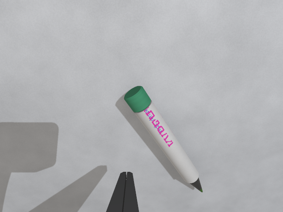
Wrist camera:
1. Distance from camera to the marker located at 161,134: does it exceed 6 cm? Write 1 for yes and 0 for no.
1
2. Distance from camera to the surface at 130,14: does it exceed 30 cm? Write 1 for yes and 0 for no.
0
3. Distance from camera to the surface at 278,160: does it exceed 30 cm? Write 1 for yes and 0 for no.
0
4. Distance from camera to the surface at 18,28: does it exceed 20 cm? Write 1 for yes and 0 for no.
0
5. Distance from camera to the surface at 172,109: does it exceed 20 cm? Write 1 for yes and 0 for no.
0
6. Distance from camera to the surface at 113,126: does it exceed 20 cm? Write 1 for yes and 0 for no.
0
